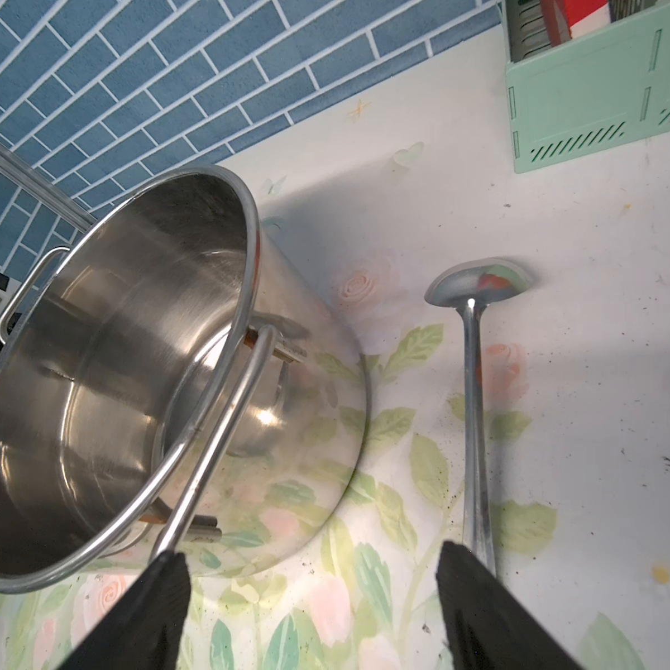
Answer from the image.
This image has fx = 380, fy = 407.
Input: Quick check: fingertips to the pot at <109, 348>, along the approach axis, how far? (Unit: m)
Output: approximately 0.271 m
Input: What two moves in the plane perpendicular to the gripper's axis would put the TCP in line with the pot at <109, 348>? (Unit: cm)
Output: left by 19.5 cm, down by 8.0 cm
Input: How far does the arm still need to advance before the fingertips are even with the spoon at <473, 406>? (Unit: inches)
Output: approximately 5.9 in
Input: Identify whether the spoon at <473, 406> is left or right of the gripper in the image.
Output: right
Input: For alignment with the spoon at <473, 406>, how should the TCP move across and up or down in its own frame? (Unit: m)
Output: right by 0.114 m, down by 0.059 m
